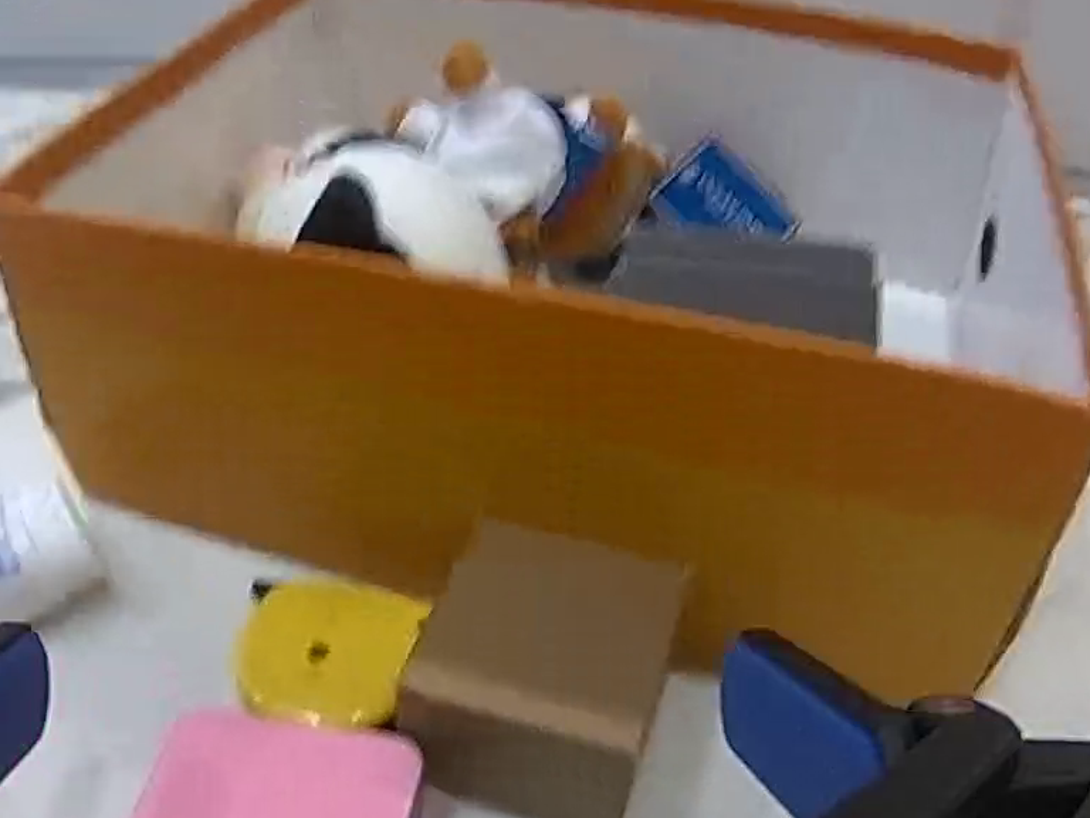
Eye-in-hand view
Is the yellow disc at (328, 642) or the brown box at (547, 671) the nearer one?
The brown box.
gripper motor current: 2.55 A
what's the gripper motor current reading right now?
the gripper motor current is 2.55 A.
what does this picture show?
a gripper's view of an open orange box with soft toys and other things inside, and a few objects on the surface in front of it.
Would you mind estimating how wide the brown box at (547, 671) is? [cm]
5.7cm.
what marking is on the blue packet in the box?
white lettering
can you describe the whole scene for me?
a big open box with orange sides and a pale inside sits on a light surface, holding some soft toys, a blue packet and a dark grey item. in front of it are a small brown box, a rounded yellow object and something pink, with a white container off to the left. dark blue and black gripper fingers show at the bottom edges.
